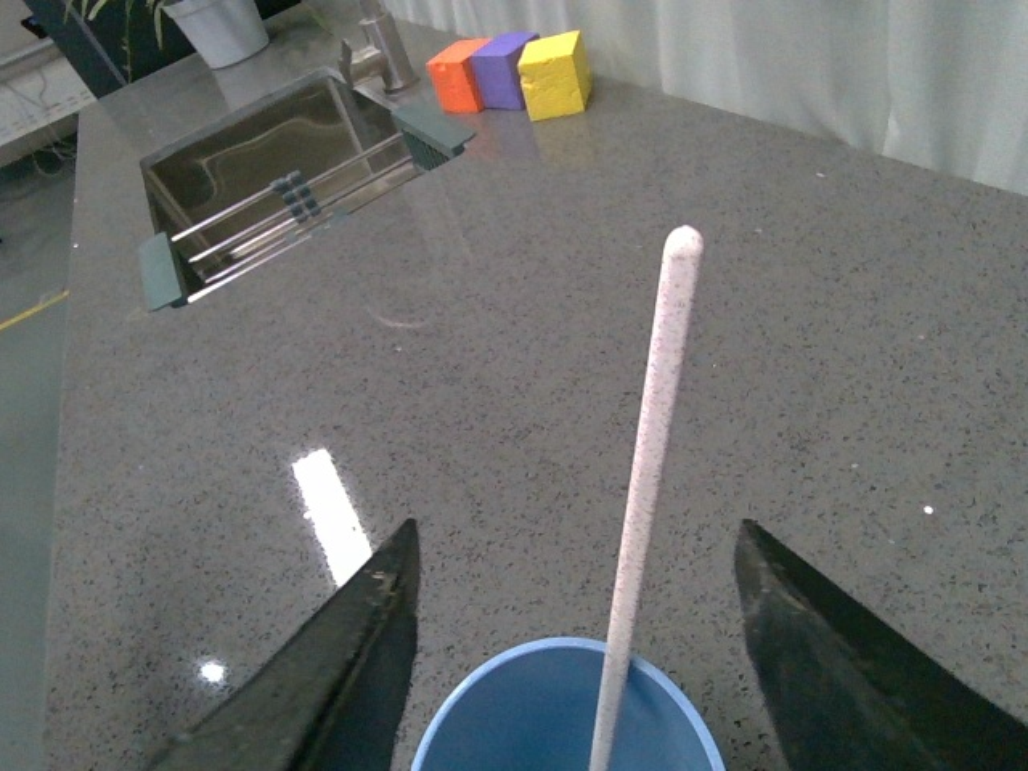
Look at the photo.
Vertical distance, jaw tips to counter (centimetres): 19
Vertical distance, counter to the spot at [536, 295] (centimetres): 0
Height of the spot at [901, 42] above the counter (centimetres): 8
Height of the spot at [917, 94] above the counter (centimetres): 4
